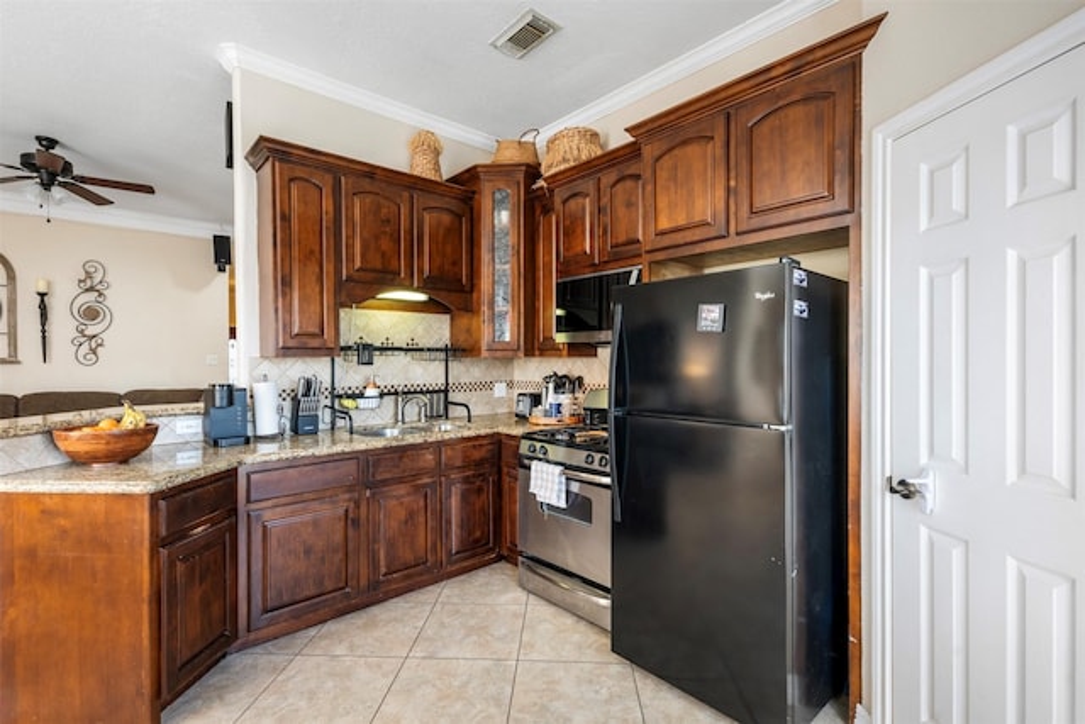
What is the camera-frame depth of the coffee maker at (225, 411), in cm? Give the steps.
Edges: (225, 383), (225, 446)
Physical size across the line of sight ≈ 31.6 cm
Apparent size = 446 - 383 = 63 px
Focal length ≈ 510 px
Depth = focal length · physical size / apparent size = 510 · 31.6 / 63 = 255.8 cm
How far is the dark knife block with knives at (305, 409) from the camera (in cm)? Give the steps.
Edges: (306, 375), (305, 435)
Physical size across the line of sight ≈ 34.0 cm
Apparent size = √((306 - 305)² + (435 - 375)²) = 60 px
Depth = focal length · physical size / apparent size = 510 · 34.0 / 60 = 289.0 cm
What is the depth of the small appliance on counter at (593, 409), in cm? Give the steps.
Edges: (595, 387), (595, 426)
Physical size across the line of sight ≈ 24.8 cm
Apparent size = 426 - 387 = 39 px
Depth = focal length · physical size / apparent size = 510 · 24.8 / 39 = 324.3 cm
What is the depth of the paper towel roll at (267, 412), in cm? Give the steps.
Edges: (264, 381), (267, 437)
Physical size across the line of sight ≈ 30.6 cm
Apparent size = √((267 - 264)² + (437 - 381)²) = 56 px
Depth = focal length · physical size / apparent size = 510 · 30.6 / 56 = 278.7 cm
